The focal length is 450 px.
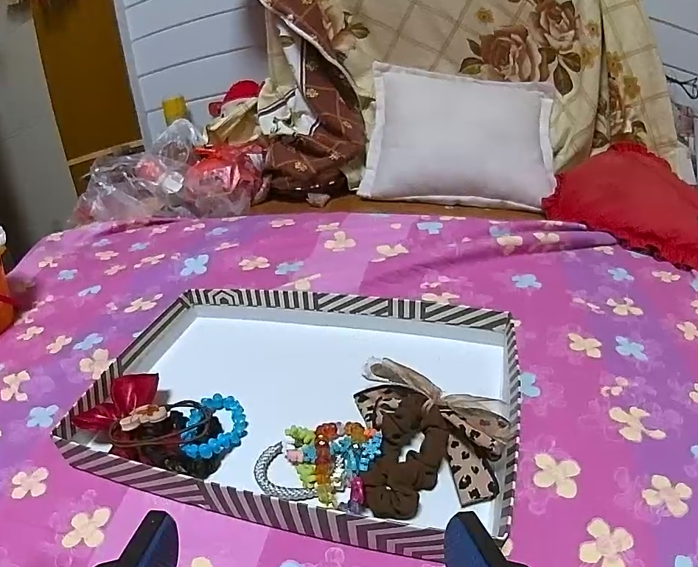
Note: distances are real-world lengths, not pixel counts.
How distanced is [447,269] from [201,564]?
41.8 centimetres

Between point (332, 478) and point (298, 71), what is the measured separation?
92.2cm

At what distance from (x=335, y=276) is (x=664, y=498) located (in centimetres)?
39.3

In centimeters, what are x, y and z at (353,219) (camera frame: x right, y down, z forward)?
(0.8, -10.4, 73.2)

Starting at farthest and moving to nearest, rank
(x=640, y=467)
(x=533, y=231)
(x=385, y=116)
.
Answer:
(x=385, y=116) → (x=533, y=231) → (x=640, y=467)

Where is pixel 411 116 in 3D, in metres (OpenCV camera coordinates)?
(0.143, -0.381, 0.968)

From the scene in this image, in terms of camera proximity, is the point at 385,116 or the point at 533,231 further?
the point at 385,116

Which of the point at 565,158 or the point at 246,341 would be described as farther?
the point at 565,158

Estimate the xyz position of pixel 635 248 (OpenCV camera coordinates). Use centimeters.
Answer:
(44.6, -8.3, 61.3)

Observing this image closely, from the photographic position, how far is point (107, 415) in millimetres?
313

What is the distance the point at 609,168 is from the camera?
2.509ft

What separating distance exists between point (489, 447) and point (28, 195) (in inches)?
71.91

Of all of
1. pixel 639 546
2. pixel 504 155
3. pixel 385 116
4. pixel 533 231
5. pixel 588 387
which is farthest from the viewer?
pixel 385 116

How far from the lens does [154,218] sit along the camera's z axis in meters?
0.86

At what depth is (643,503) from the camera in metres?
0.24

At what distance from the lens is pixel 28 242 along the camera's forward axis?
4.994 feet

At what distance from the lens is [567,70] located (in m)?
0.90

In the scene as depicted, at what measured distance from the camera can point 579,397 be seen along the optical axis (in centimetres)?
33.7

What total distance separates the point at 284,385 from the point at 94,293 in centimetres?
38.9

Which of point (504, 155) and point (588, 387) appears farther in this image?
point (504, 155)

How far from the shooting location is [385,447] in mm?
280

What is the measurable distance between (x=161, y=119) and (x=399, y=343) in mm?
1166

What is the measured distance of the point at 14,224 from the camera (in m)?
1.48
